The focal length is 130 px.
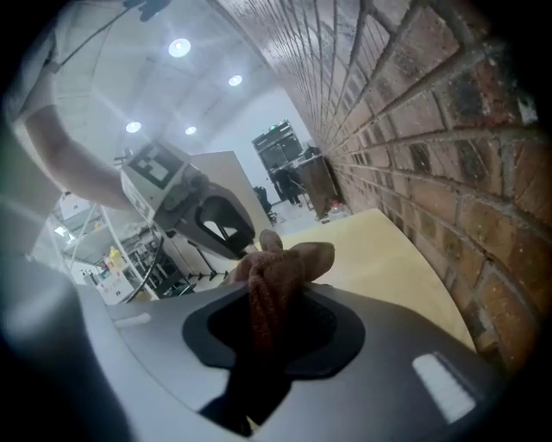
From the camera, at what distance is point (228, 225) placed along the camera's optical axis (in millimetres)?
218

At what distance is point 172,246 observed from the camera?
252.8 centimetres

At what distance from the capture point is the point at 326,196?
185.4 cm

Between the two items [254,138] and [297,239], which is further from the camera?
[254,138]

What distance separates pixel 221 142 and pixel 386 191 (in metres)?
6.227

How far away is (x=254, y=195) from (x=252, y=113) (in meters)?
4.544

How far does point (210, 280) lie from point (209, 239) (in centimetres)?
260.5

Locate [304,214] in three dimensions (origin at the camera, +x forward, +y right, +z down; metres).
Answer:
(3.200, 0.678, -0.034)

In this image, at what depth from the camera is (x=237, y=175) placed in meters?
2.038

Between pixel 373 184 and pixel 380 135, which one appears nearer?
pixel 380 135

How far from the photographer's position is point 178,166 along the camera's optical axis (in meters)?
0.137

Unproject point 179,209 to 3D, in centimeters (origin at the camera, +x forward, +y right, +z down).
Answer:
(15.1, -13.0, -0.9)

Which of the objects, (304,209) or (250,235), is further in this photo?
(304,209)

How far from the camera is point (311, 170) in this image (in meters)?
1.759

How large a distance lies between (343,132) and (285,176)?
4.875 m

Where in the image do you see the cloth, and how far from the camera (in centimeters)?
(280,265), 9.1 centimeters

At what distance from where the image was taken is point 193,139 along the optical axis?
4.485m

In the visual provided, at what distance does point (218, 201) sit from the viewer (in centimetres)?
19.6
